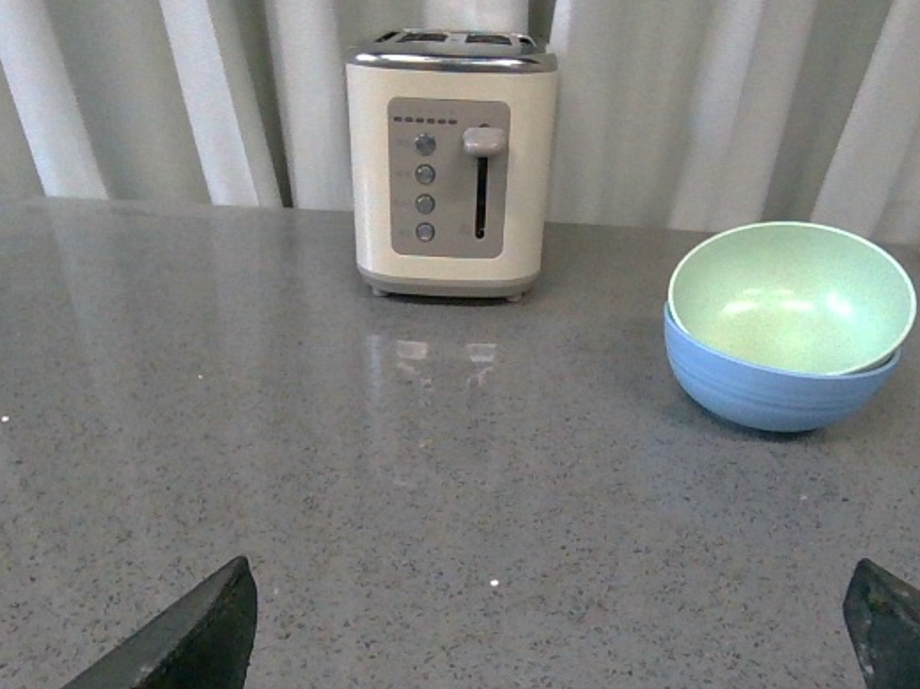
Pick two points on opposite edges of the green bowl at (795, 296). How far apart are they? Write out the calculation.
Physical size ≈ 13.1 cm
Edge pixels: (674, 271), (914, 319)
Size in pixels = √((914 - 674)² + (319 - 271)²) = 245 px
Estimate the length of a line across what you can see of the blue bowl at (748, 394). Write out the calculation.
Physical size ≈ 10.9 cm
Edge pixels: (668, 357), (870, 397)
Size in pixels = √((870 - 668)² + (397 - 357)²) = 206 px
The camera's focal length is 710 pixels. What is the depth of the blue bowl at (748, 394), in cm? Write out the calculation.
Depth = focal length · physical size / size in pixels = 710 · 10.9 / 206 = 37.6 cm
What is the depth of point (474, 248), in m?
0.53
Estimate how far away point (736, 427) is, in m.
0.42
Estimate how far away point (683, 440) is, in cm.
40.8
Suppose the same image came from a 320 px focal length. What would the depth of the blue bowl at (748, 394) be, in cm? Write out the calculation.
Depth = focal length · physical size / size in pixels = 320 · 10.9 / 206 = 16.9 cm
